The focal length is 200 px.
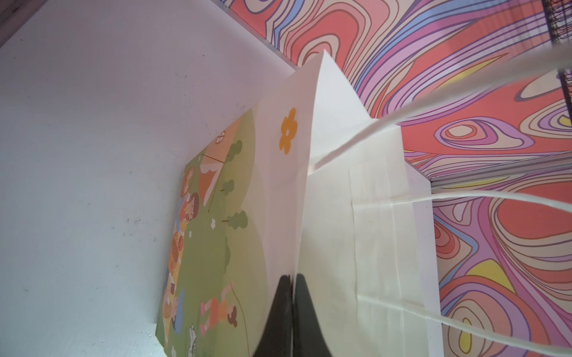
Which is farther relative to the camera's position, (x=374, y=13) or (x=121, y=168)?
(x=374, y=13)

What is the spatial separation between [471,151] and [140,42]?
0.97 m

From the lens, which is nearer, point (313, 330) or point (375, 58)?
point (313, 330)

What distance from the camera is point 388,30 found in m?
0.44

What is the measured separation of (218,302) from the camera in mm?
136

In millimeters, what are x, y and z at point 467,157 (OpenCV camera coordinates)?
(660, -62, 735)

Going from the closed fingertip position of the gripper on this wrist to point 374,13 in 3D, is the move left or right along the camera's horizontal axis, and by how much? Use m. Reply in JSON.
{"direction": "right", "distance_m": 0.179}

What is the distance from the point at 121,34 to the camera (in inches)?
11.96

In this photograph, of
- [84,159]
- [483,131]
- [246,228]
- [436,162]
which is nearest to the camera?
[246,228]

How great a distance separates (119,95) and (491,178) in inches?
43.75

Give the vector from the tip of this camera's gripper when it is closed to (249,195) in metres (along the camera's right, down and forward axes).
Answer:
(-0.024, -0.039, 0.036)

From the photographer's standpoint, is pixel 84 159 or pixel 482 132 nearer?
pixel 84 159

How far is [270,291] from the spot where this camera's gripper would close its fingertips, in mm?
10

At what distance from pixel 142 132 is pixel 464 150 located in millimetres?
935

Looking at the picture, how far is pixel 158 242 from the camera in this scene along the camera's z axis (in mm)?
277

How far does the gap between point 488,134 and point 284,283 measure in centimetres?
84.4

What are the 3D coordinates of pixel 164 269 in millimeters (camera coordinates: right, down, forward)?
(-170, 120, 274)

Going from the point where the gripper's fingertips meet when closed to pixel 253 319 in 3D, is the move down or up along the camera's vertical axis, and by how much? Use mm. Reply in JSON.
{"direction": "down", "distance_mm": 21}

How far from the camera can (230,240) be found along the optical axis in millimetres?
139

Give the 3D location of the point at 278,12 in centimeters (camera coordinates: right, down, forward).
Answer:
(-2.2, -33.8, 44.2)

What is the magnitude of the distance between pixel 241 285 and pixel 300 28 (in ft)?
1.69

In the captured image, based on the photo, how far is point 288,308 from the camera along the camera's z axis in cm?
7.2

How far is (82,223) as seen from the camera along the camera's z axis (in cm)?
23.9

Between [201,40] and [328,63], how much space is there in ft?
1.19

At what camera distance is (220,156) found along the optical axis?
18.4 centimetres

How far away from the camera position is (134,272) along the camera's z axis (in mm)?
257

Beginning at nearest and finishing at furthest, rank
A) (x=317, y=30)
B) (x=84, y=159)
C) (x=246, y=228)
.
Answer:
(x=246, y=228) → (x=84, y=159) → (x=317, y=30)
